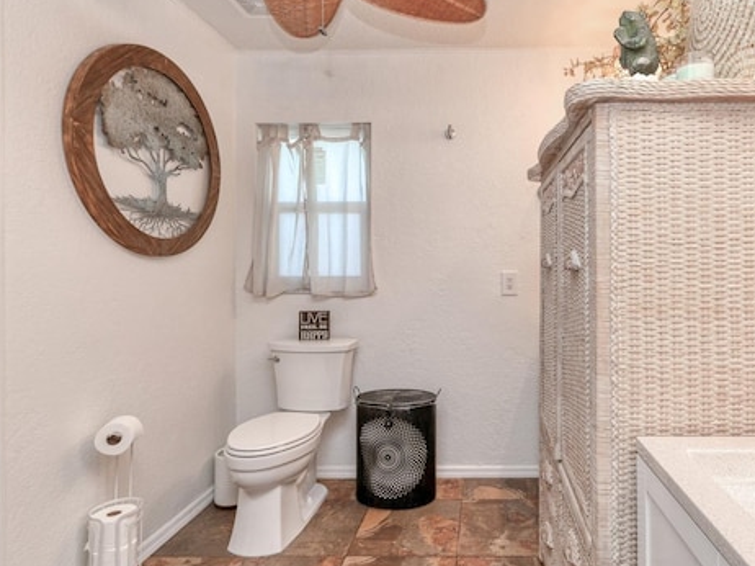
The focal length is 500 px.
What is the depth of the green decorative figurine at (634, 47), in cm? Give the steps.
Opposite edges: (630, 10), (644, 76)
Physical size: about 16.8 cm
Size in the image = sqrt((644 - 630)^2 + (76 - 10)^2) = 67 px
Distance from the camera = focal length * physical size / size in the image = 500 * 16.8 / 67 = 125.4 cm
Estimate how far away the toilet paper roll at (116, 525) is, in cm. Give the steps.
Opposite edges: (88, 525), (138, 525)
Physical size: about 16.8 cm
Size in the image = 138 - 88 = 50 px
Distance from the camera = focal length * physical size / size in the image = 500 * 16.8 / 50 = 168.0 cm
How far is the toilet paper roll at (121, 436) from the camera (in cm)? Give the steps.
Opposite edges: (97, 452), (139, 418)
Physical size: about 18.3 cm
Size in the image = sqrt((139 - 97)^2 + (452 - 418)^2) = 54 px
Distance from the camera = focal length * physical size / size in the image = 500 * 18.3 / 54 = 169.4 cm
